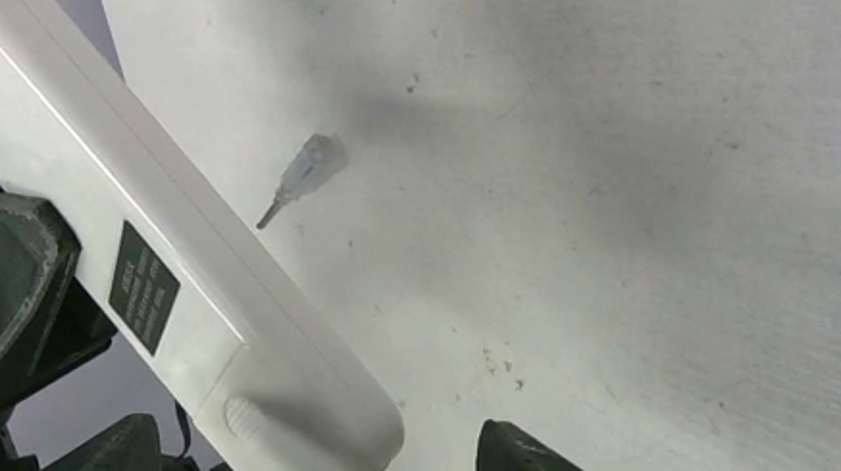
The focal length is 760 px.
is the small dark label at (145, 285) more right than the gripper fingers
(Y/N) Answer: N.
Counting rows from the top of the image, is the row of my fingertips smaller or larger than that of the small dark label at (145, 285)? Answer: Larger.
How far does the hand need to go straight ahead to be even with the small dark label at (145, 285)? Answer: Approximately 25 mm.
